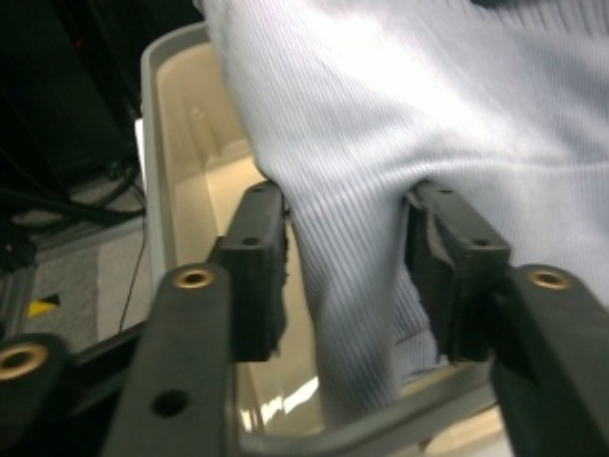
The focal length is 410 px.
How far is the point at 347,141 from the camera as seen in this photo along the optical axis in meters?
0.105

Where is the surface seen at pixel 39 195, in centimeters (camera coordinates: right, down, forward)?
(-76.3, -9.6, 121.1)

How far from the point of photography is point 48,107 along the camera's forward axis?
121.7cm

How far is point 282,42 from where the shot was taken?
10.7 cm

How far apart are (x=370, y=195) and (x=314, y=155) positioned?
0.057 feet

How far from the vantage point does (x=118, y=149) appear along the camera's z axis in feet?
4.687

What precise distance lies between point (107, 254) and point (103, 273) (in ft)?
0.248

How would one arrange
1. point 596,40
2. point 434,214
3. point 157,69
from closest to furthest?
1. point 434,214
2. point 596,40
3. point 157,69

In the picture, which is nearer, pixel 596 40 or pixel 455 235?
pixel 455 235

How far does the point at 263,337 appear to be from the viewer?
8.3 cm

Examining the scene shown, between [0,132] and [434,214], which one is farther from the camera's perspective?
[0,132]

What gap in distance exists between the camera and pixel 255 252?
0.079 metres

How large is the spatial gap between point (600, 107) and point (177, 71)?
0.232m

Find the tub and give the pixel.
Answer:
(168, 143)

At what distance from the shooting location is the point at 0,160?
113.1 centimetres

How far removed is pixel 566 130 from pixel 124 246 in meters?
1.293

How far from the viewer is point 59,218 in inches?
51.07

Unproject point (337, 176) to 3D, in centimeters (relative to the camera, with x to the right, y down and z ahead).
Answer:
(0.8, -1.3, 10.2)
